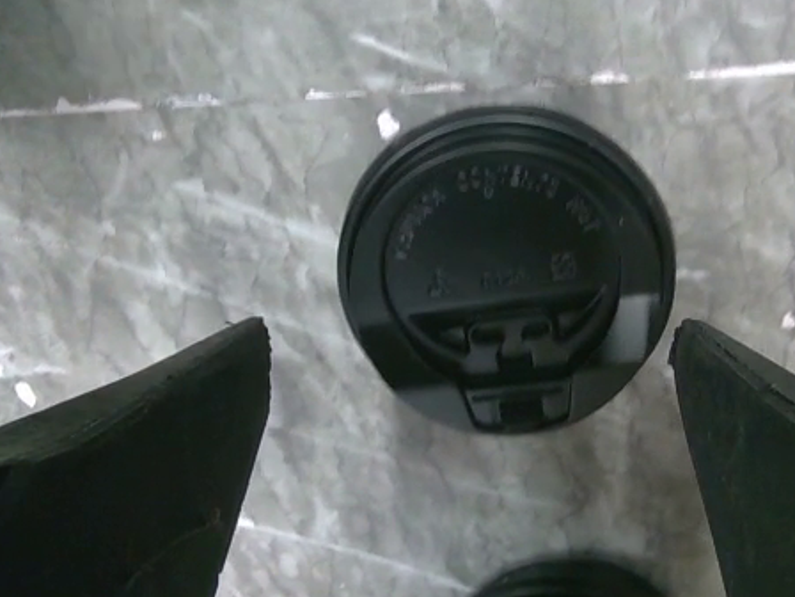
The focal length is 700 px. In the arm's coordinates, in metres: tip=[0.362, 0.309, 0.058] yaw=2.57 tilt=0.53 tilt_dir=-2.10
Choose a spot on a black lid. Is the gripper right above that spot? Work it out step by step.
Black lid: at (506, 247)
Where the gripper would land: (476, 281)
Gap right in the image ≈ 0.008 m
Gap up in the image ≈ 0.008 m
Image right, in the arm's axes = (cos(yaw), sin(yaw)) = (cos(2.57), sin(2.57)) = (-0.841, 0.541)
Image up, in the arm's axes = (-sin(yaw), cos(yaw)) = (-0.541, -0.841)
Move = gap right · image right + gap up · image up = 0.008 · (-0.841, 0.541) + 0.008 · (-0.541, -0.841) = (-0.011, -0.002) m
New position = tip + move = (0.362, 0.309) + (-0.011, -0.002) = (0.351, 0.307) m
Distance to move = √((-0.011)² + (-0.002)²) = 0.011 m
Lined up (within 0.02 m)? 0.011 < 0.02, so yes
